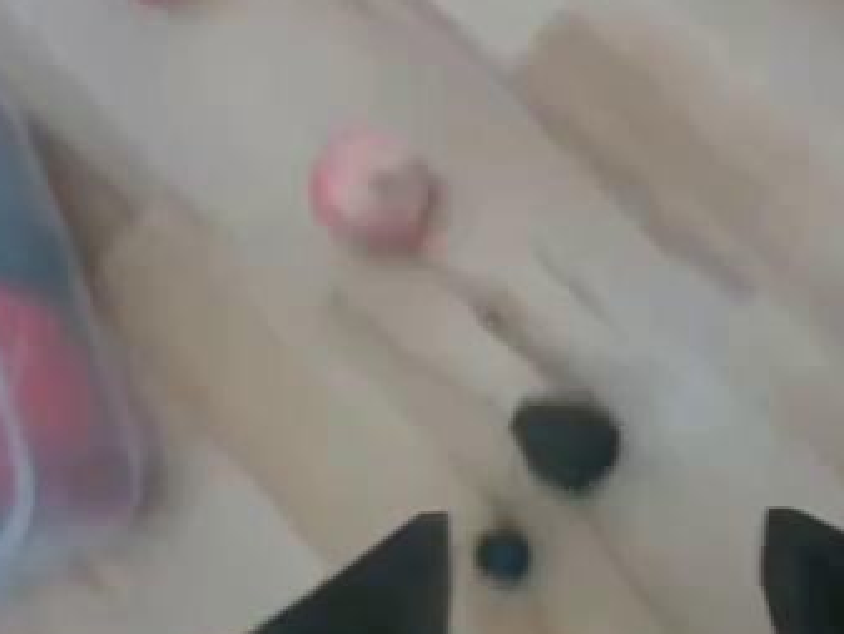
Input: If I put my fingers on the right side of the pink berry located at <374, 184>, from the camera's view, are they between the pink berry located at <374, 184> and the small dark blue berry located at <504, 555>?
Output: Yes
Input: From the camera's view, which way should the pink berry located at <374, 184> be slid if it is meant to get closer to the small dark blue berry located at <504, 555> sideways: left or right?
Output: Right
